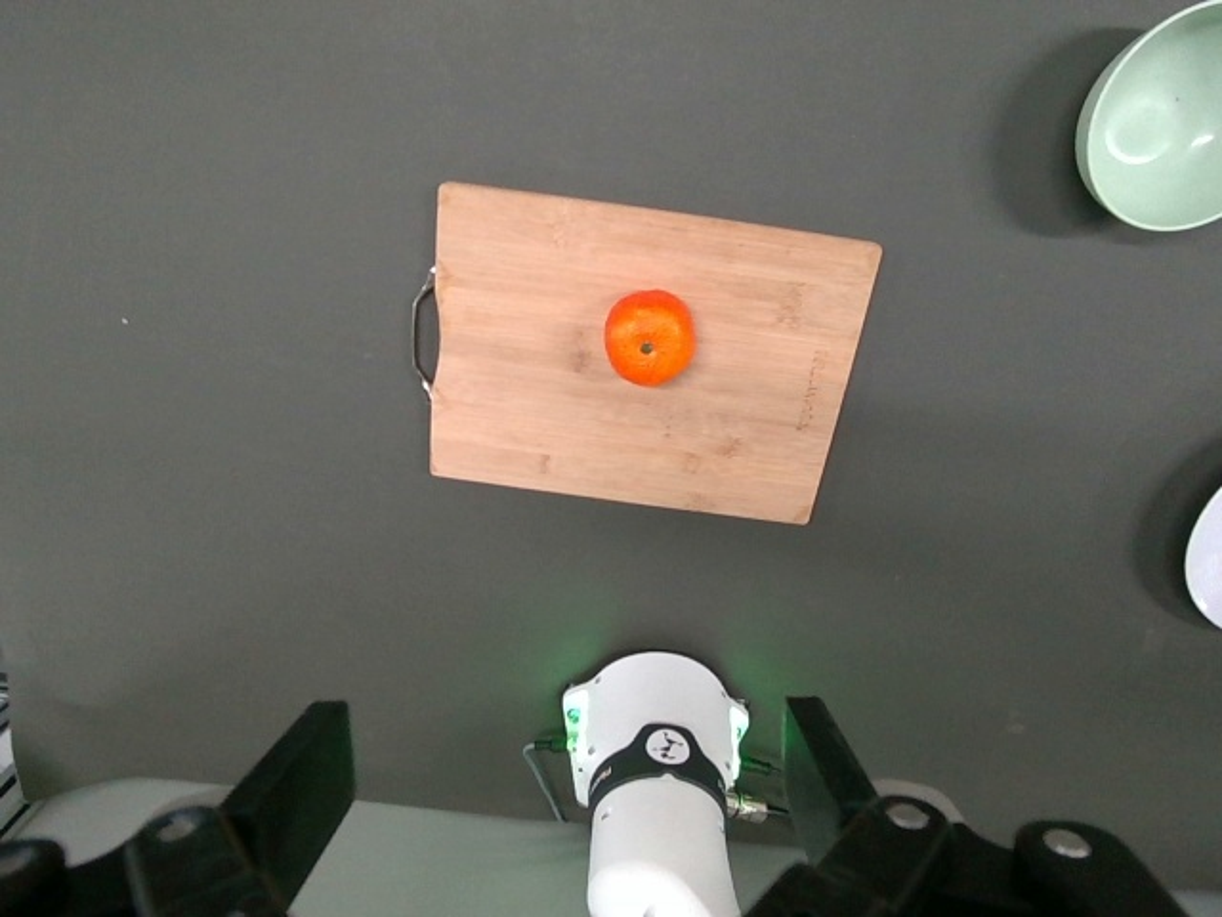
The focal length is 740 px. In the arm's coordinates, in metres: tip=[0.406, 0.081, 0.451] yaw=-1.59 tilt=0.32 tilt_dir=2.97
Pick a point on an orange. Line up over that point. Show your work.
Orange: pixel (650, 337)
Going straight down, the gripper lands at: (627, 338)
Gap right in the picture ≈ 0.016 m
Gap up in the picture ≈ 0.000 m
Picture right, in the arm's axes = (cos(yaw), sin(yaw)) = (cos(-1.59), sin(-1.59)) = (-0.019, -1.000)
Picture up, in the arm's axes = (-sin(yaw), cos(yaw)) = (1.000, -0.019)
Move = gap right * picture right + gap up * picture up = 0.016 * (-0.019, -1.000) + 0.000 * (1.000, -0.019) = (0.000, -0.016) m
Target = tip + move = (0.406, 0.081) + (0.000, -0.016) = (0.406, 0.065) m
Length of the move = sqrt(0.000^2 + (-0.016)^2) = 0.016 m
Lined up before the move (within 0.02 m)? 0.016 < 0.02, so yes
